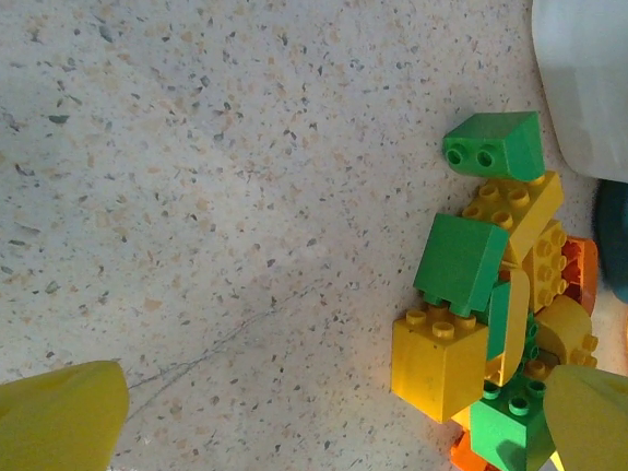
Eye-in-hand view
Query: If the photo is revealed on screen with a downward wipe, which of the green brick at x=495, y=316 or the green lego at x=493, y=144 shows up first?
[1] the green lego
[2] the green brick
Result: 1
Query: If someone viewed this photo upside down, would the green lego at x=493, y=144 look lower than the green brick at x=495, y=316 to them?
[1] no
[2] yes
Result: 2
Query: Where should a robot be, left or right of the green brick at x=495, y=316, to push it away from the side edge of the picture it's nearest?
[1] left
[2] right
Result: 2
